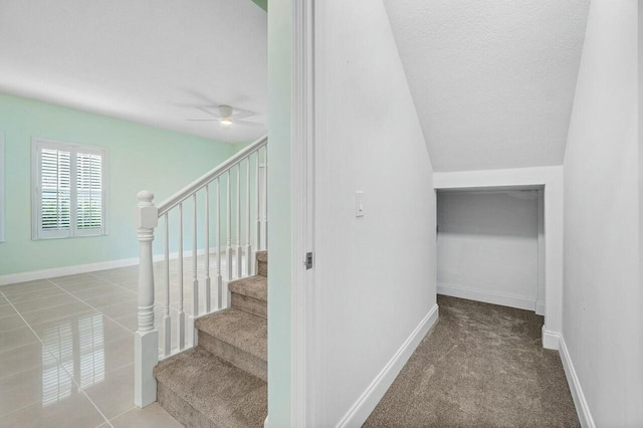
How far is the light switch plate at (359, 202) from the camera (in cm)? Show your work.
Endpoints: (359, 190), (359, 217)
Real span ~ 12.6 cm
Apparent span = 217 - 190 = 27 px
Focal length ~ 290 px
Depth = focal length * real span / apparent span = 290 * 12.6 / 27 = 135.3 cm
